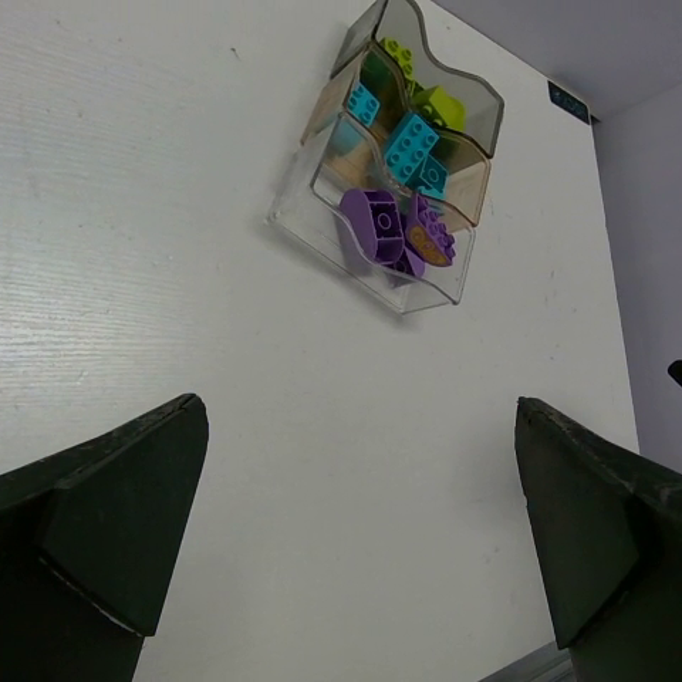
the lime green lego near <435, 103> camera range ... 499 mm
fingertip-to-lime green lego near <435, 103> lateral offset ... right by 53 mm
